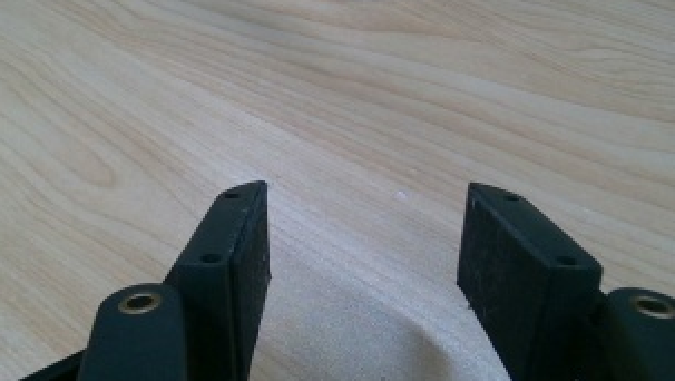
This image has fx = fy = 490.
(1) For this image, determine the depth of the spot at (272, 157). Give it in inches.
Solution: 6.0in.
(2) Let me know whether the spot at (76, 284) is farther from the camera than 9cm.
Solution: Yes.
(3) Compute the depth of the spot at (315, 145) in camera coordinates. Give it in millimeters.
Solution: 157mm.
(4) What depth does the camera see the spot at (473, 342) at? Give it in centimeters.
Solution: 11.9cm.
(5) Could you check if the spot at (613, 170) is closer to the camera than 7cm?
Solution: No.
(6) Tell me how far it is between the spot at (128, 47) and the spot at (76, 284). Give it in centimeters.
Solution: 10.2cm.
